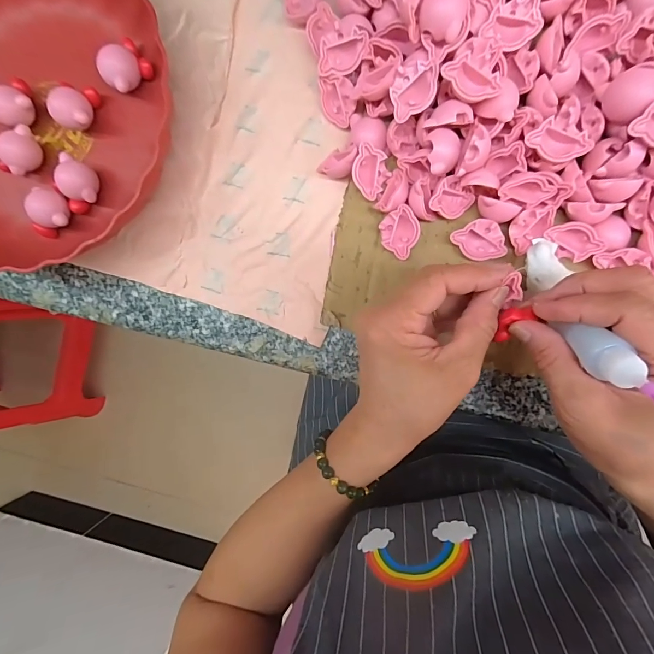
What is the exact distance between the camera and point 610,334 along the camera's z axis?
18.8 centimetres

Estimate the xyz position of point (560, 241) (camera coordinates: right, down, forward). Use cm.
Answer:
(16.3, -5.9, 26.5)

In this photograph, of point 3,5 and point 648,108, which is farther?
point 3,5

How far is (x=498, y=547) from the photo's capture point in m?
0.209

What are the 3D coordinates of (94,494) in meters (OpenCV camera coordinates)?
(-0.726, 0.524, 1.196)

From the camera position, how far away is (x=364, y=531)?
237 mm

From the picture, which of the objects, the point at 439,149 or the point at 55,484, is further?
the point at 55,484

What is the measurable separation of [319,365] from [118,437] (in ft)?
3.838

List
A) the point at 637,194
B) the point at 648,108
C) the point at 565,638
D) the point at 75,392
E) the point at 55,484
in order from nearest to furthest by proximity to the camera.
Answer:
the point at 565,638 < the point at 648,108 < the point at 637,194 < the point at 75,392 < the point at 55,484

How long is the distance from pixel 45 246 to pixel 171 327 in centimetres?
13.7

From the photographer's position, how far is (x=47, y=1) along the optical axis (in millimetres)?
318

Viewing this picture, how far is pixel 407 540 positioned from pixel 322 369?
0.445 feet

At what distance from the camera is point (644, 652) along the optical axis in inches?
6.07

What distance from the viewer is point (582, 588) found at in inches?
7.36

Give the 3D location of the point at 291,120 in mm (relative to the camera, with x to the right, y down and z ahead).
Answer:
(-28, -161, 301)

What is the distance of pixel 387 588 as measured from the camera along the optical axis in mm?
195

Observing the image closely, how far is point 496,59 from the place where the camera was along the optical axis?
0.821 feet

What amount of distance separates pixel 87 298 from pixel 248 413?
109.1cm

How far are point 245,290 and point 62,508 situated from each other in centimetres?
126.2

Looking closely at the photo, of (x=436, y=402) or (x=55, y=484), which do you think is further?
(x=55, y=484)

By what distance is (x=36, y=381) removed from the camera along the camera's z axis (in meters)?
1.386

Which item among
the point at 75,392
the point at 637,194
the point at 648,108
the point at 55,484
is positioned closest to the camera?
the point at 648,108

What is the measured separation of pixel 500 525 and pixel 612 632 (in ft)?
0.210
